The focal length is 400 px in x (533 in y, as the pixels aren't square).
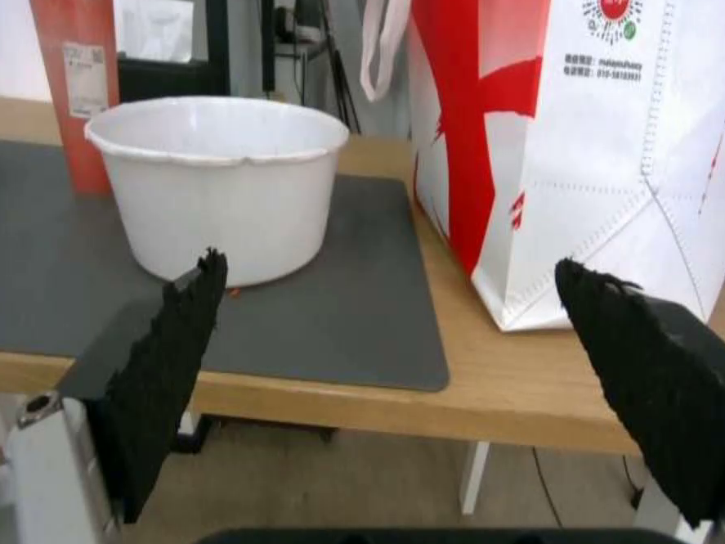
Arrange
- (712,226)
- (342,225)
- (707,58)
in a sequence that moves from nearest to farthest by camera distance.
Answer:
(707,58) → (712,226) → (342,225)

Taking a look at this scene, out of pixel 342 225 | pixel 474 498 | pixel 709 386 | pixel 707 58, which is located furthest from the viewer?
pixel 474 498

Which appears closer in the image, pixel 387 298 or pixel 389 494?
pixel 387 298

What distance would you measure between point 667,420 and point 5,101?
44.59 inches

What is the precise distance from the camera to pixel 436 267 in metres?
0.42

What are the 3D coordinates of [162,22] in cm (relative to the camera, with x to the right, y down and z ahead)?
(-37.8, -35.3, 73.5)

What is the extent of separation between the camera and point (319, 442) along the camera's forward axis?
1.29 meters

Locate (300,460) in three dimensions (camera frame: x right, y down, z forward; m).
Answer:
(-0.196, 0.441, 1.235)

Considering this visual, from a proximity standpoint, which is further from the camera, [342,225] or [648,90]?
[342,225]

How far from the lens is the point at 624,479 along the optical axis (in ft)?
4.39

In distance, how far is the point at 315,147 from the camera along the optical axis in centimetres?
45.2

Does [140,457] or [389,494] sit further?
[389,494]

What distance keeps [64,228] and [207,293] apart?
1.321 feet

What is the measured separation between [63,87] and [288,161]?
1.028ft

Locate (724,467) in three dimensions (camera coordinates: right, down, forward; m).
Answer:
(0.066, 0.027, 0.072)

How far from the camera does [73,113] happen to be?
0.44 m

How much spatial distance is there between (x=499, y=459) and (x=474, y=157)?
47.86 inches

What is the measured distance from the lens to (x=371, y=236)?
45.9 centimetres

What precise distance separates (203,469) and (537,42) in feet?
3.98

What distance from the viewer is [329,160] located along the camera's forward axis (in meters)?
0.35

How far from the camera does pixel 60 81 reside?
1.405 ft

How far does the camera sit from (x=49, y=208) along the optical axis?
0.44 metres
